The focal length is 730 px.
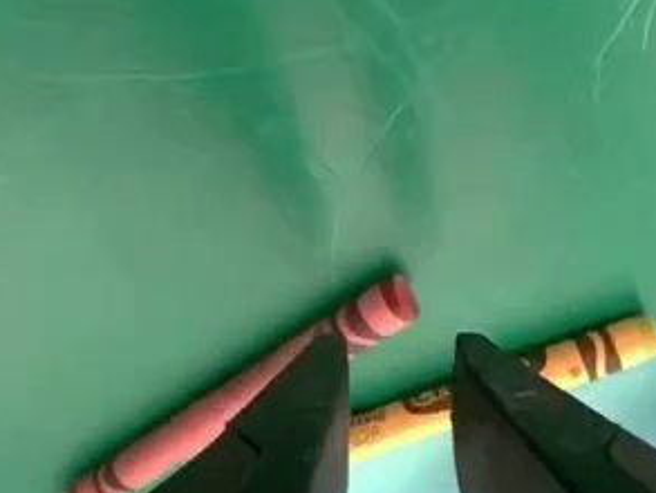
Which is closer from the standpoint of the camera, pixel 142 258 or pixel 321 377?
pixel 321 377

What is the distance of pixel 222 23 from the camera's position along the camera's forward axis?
0.10 metres

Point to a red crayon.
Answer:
[220, 426]

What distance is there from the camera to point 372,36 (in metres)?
0.10

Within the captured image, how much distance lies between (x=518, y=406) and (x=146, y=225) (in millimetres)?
63

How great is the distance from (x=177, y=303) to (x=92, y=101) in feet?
0.13

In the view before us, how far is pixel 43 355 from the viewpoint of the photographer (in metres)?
0.13

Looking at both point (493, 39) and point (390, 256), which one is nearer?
point (493, 39)

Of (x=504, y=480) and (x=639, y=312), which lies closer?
(x=504, y=480)

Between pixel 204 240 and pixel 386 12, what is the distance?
46 mm

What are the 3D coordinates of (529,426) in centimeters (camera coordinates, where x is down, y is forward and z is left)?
(1.9, 7.6, -2.1)

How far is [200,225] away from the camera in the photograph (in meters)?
0.12

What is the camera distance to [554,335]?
0.14 metres

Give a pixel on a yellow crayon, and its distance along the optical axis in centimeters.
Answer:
(585, 350), 13.4 centimeters

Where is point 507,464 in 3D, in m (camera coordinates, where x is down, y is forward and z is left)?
(0.025, 0.081, -0.020)

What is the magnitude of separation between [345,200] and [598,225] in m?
0.04

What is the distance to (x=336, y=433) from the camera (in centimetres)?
8.3

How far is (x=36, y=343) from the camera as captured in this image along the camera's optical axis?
0.419 ft

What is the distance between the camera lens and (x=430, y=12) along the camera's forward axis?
0.10m
